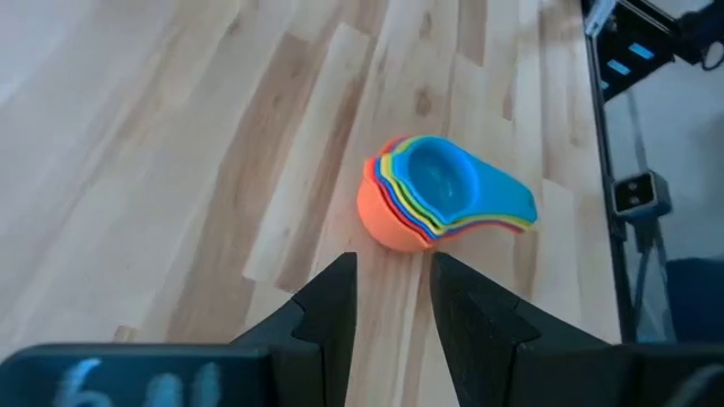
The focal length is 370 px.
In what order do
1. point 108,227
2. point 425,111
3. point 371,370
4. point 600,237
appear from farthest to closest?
point 600,237 > point 425,111 > point 371,370 > point 108,227

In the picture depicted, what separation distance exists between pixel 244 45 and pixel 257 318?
232 millimetres

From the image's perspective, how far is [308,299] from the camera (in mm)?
74

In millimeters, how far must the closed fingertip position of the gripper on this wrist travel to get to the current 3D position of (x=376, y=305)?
176

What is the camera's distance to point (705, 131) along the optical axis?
2.594 metres

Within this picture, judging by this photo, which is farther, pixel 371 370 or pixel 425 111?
pixel 425 111

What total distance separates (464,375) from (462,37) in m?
0.452

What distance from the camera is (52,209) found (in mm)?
222

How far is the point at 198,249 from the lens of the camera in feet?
0.803

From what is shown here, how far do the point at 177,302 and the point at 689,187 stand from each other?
9.599ft

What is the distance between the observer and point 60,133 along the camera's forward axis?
239 millimetres

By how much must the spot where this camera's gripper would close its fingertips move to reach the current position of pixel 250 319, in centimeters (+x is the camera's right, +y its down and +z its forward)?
(-8.5, 5.5, 13.1)

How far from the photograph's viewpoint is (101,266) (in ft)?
0.723

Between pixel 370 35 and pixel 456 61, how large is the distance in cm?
10.9

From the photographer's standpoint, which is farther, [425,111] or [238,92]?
[425,111]

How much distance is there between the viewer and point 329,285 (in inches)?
3.20

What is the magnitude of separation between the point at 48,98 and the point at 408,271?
284 mm

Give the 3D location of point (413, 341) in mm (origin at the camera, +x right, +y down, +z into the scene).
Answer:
(37, 103, 277)

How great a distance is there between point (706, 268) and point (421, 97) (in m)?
1.282

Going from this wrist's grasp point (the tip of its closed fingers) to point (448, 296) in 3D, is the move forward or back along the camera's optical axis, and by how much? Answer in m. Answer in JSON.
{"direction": "back", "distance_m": 0.021}

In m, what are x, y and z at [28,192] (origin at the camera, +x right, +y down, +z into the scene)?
(-0.204, -0.008, 0.220)

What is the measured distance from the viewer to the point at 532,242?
0.362m

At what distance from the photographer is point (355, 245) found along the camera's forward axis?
28.9 centimetres

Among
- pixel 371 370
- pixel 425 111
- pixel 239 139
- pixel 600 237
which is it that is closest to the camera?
pixel 371 370

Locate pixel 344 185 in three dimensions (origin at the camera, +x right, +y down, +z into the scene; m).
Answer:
(-0.017, -0.017, 0.305)

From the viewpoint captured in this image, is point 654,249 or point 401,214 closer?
point 401,214

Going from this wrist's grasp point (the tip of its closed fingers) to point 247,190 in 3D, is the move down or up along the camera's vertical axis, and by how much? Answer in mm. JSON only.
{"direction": "up", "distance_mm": 31}
